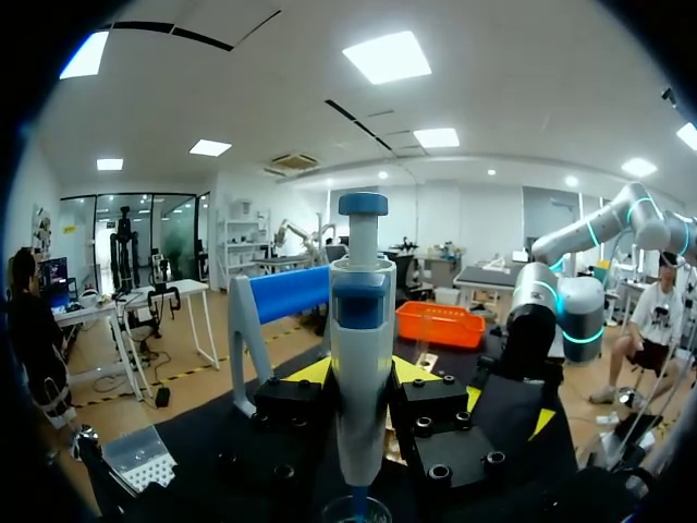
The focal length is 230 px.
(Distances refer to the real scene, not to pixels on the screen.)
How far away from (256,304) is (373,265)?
0.27 m

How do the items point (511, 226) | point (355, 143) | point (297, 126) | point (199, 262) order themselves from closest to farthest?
1. point (297, 126)
2. point (355, 143)
3. point (511, 226)
4. point (199, 262)

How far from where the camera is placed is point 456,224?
4878 mm

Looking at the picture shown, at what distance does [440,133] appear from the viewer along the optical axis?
262.2 centimetres

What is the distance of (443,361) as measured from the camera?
0.58 meters

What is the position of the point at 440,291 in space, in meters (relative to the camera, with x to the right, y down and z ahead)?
(1.374, 0.322, 3.767)

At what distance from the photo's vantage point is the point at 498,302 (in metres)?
3.55

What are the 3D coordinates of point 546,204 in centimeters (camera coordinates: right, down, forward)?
(434.5, -159.3, 392.4)

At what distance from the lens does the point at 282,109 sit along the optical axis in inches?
83.18

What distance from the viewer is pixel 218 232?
4.15m

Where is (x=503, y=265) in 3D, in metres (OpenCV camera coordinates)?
(1.858, -0.094, 2.579)

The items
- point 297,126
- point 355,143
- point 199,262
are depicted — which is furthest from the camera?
point 199,262

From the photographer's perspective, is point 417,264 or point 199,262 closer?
point 417,264

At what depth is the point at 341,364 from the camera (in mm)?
76

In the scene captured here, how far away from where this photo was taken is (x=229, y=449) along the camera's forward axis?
247 millimetres

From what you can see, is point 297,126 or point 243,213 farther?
point 243,213

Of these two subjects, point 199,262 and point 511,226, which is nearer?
point 511,226

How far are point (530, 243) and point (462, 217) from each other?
5.864 ft

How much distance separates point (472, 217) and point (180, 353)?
223.60 inches

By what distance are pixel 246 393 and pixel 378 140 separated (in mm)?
3617

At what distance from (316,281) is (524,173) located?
15.670ft

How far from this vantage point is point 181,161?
3.00 meters

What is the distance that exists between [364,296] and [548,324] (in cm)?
28.7
